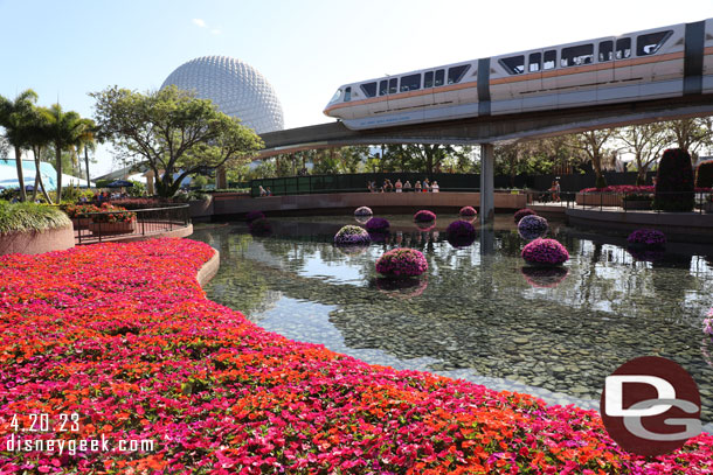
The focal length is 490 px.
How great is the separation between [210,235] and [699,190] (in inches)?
1010

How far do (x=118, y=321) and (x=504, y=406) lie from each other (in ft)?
19.2

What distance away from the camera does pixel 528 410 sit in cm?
495

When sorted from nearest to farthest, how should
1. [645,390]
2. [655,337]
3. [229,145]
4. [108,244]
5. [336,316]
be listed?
1. [645,390]
2. [655,337]
3. [336,316]
4. [108,244]
5. [229,145]

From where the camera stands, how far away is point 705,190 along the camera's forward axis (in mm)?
23688

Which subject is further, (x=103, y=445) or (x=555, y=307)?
(x=555, y=307)

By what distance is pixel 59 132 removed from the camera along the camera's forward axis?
3200cm

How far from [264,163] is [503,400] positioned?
77170 millimetres

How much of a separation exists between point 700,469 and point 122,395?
5.18 metres

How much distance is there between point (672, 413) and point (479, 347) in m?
5.68

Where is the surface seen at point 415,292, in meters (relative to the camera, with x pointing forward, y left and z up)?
(12.63, -1.53, -1.43)

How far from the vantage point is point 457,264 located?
16.9m

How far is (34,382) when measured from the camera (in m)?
5.53

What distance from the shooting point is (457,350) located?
827 cm

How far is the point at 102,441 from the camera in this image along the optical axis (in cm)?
412

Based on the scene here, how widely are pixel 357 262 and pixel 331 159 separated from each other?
2146 inches

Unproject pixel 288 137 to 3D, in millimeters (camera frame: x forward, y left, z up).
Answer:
(44219, 6215, 9137)

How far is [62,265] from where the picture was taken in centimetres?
1221

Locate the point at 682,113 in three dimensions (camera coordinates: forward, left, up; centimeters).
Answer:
(2634, -1763, 671)

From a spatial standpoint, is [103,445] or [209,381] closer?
[103,445]

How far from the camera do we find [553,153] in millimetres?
52562

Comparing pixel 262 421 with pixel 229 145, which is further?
pixel 229 145

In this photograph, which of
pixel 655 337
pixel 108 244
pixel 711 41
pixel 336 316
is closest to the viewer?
pixel 655 337
